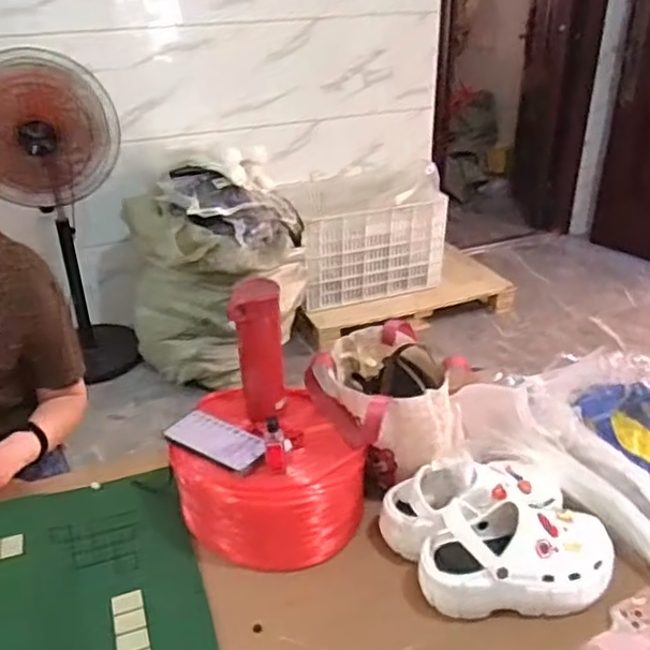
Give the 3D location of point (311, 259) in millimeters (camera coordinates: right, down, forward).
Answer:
(-45, -223, 2324)

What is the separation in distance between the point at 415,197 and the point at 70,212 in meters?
1.121

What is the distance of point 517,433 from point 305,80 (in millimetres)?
1801

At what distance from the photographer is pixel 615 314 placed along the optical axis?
2.449 metres

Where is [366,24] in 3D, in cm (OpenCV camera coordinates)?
(14.2, -103.2, 235.8)

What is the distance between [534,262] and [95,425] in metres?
1.807

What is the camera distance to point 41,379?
123.6cm

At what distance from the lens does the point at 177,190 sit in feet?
6.845

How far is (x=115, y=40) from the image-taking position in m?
2.192

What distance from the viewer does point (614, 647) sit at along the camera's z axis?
0.717m

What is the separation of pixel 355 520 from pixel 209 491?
8.19 inches

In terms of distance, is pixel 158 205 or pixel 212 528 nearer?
pixel 212 528

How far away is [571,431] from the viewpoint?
0.968m

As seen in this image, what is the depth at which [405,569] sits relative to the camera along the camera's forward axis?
36.20 inches

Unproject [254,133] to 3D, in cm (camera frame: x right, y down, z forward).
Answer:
(-25.2, -68.7, 246.6)

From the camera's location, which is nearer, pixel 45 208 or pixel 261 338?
pixel 261 338

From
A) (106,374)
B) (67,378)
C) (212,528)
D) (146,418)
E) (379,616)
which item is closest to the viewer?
(379,616)

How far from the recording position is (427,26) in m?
2.370

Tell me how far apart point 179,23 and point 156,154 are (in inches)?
17.27

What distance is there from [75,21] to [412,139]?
121.6cm

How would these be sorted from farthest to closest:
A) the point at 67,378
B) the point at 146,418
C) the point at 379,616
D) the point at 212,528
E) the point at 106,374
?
the point at 106,374 > the point at 146,418 > the point at 67,378 > the point at 212,528 > the point at 379,616

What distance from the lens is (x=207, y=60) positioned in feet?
7.655

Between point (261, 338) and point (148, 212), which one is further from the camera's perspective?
point (148, 212)
